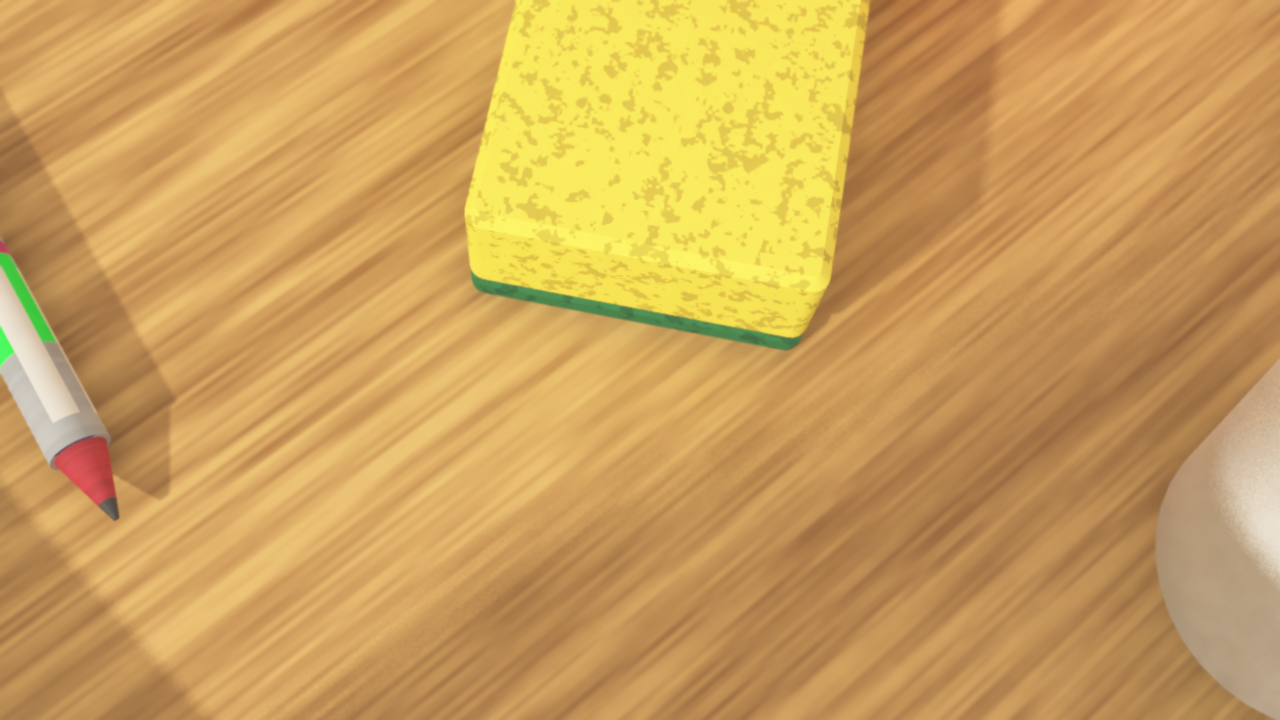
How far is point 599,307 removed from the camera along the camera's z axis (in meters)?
0.267

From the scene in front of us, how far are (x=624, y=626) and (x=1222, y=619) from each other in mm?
101

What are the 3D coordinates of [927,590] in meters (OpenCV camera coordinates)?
(0.052, 0.042, 0.258)

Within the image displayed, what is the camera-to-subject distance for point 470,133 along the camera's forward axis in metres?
0.283

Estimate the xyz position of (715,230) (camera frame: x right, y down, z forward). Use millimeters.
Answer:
(13, -22, 244)

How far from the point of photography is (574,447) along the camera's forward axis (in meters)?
0.262

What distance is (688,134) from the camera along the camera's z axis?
0.250 meters

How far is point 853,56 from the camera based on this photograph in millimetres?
258

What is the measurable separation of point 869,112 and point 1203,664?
12.3 cm

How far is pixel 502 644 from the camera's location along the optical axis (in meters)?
0.249

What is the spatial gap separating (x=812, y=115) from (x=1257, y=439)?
9.2 cm

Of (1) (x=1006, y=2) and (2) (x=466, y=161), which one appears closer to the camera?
(2) (x=466, y=161)

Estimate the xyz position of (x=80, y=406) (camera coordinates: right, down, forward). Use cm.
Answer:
(-9.8, 0.8, 24.9)

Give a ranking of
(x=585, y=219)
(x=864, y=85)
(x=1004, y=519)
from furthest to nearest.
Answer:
(x=864, y=85)
(x=1004, y=519)
(x=585, y=219)

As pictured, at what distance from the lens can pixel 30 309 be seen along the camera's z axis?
255 mm

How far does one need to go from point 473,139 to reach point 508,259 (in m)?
0.040

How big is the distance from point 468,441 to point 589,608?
3.8 cm

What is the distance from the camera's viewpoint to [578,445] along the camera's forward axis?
0.262m

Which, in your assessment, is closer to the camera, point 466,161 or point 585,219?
point 585,219

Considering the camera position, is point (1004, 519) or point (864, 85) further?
point (864, 85)

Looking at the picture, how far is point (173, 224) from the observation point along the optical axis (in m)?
0.272

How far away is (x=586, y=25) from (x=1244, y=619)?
0.490 feet

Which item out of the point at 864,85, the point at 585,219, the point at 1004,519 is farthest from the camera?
the point at 864,85
